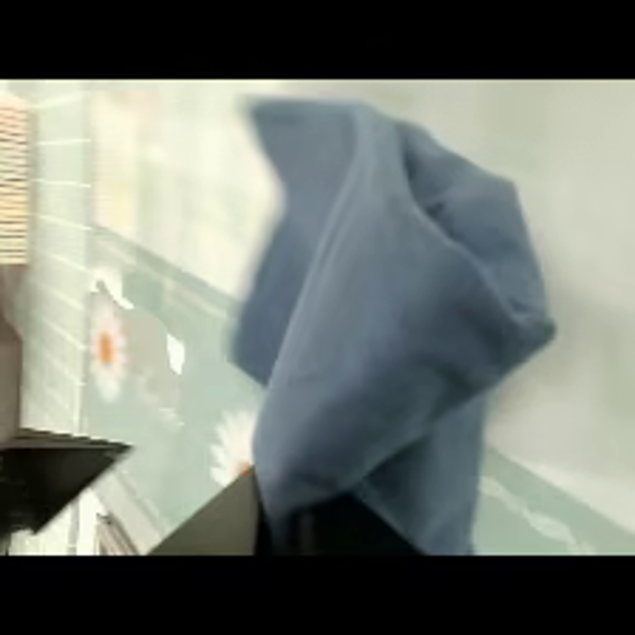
distance camera to point (231, 284) ... 0.516 meters.
point (191, 171) camera depth ... 0.553 meters.
lens-to-point (568, 398) distance ... 0.283 meters.
point (568, 398)–point (191, 171) distance ... 0.378 meters.
